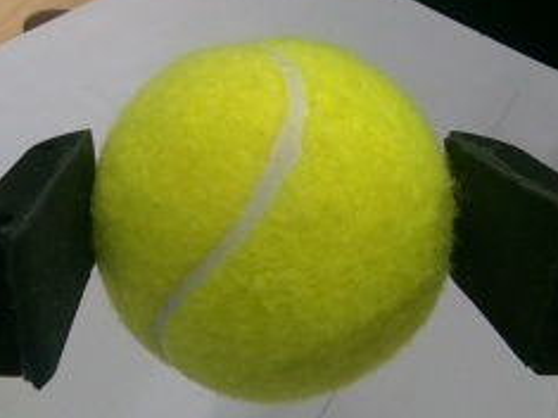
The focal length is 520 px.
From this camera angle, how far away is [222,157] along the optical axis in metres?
0.070

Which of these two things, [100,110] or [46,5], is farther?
[46,5]

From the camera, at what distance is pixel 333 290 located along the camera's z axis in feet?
0.239

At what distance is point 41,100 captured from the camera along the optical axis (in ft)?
1.015

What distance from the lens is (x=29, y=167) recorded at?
3.42 inches

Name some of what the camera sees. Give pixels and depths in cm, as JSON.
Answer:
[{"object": "tennis ball", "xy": [271, 217], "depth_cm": 6.9}]

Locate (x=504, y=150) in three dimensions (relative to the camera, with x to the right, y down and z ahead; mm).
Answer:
(42, -11, 101)

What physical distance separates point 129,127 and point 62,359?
0.576ft

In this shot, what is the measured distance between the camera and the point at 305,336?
0.243 ft

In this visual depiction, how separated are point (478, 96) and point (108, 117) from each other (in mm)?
285

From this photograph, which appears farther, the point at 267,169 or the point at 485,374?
the point at 485,374

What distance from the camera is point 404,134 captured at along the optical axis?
0.264 ft

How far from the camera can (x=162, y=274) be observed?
7.3cm

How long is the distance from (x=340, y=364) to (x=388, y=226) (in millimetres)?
23

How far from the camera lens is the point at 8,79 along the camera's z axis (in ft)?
1.032

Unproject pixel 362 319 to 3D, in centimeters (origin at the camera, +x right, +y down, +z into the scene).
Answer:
(1.2, 1.6, 7.6)
